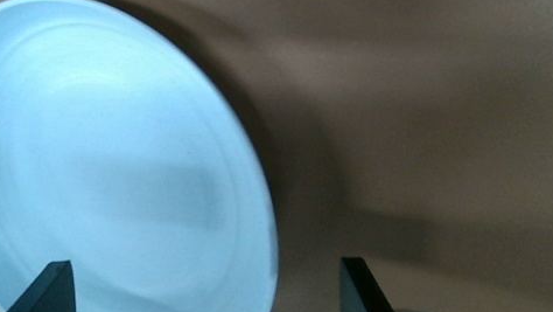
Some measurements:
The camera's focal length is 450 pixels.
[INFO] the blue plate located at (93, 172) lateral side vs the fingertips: left
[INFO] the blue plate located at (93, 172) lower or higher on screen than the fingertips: higher
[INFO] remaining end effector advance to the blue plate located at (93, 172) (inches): 3
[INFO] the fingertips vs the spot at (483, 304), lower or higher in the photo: higher
